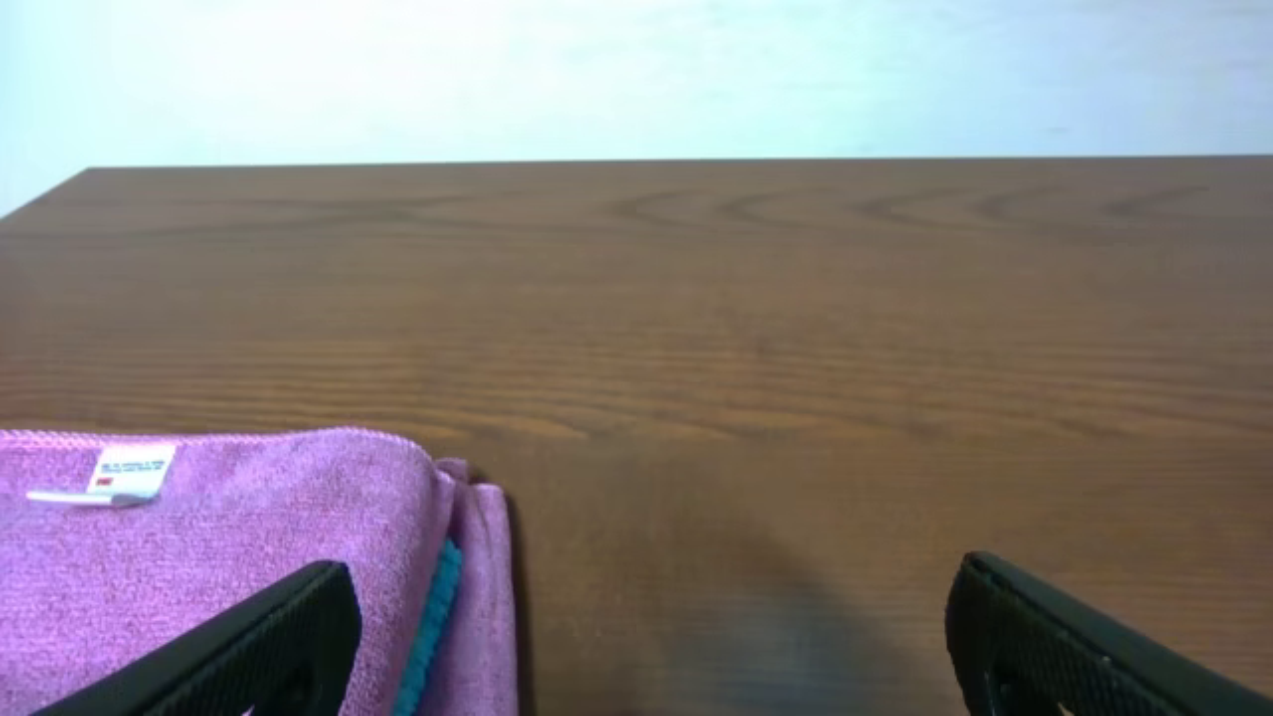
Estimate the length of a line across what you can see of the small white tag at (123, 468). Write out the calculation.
True span ≈ 2.2 cm
Edges: (96, 466), (165, 472)
Span in pixels = √((165 - 96)² + (472 - 466)²) = 69 px
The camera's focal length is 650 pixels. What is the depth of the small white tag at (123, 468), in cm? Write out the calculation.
Depth = focal length · true span / span in pixels = 650 · 2.2 / 69 = 20.7 cm
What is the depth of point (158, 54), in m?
0.567
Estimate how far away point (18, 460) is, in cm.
19.6
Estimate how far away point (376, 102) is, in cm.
58.3
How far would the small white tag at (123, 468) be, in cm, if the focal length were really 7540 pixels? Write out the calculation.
Depth = focal length · true span / span in pixels = 7540 · 2.2 / 69 = 240.4 cm
